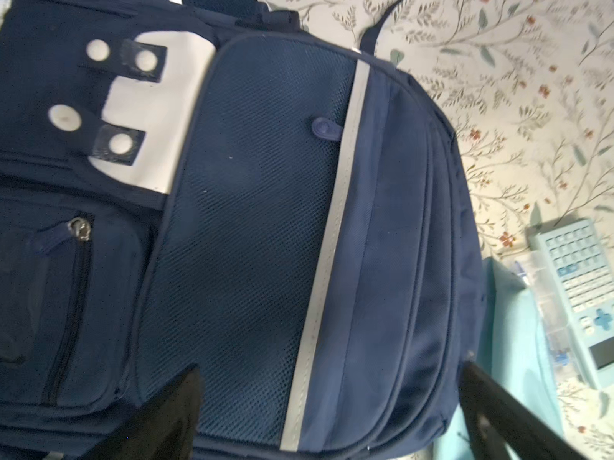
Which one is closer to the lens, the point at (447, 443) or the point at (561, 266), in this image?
The point at (447, 443).
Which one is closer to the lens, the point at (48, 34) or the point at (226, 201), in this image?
The point at (226, 201).
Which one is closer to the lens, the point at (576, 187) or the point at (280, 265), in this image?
The point at (280, 265).
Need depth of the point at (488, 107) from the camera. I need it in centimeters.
Approximately 31.0 cm.
